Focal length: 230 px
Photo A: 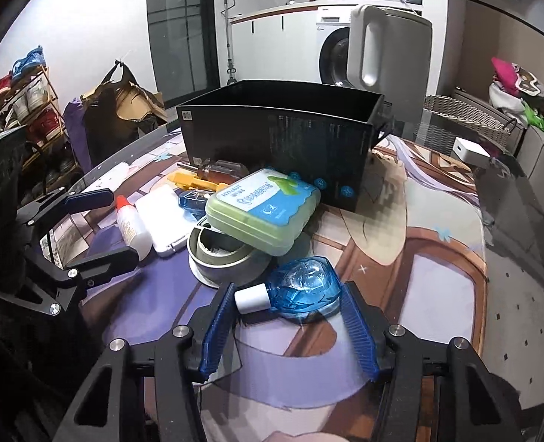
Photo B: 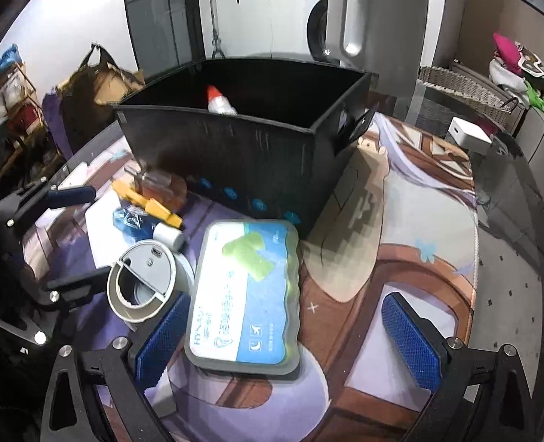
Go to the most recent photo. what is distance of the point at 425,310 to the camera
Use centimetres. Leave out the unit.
10.4
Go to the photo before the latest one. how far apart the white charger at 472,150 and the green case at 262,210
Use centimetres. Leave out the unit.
33.3
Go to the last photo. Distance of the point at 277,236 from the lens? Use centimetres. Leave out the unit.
12.0
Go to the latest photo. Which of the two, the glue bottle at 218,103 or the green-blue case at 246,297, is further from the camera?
glue bottle
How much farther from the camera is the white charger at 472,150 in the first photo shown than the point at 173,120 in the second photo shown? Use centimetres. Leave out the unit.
11.3
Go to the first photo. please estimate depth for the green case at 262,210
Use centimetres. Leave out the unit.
12.2
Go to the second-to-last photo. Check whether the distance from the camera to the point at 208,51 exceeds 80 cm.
yes
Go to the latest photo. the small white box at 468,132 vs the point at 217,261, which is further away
small white box at 468,132
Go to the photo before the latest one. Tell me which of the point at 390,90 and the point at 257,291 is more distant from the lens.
point at 390,90
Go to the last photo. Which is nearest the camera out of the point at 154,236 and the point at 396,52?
point at 154,236
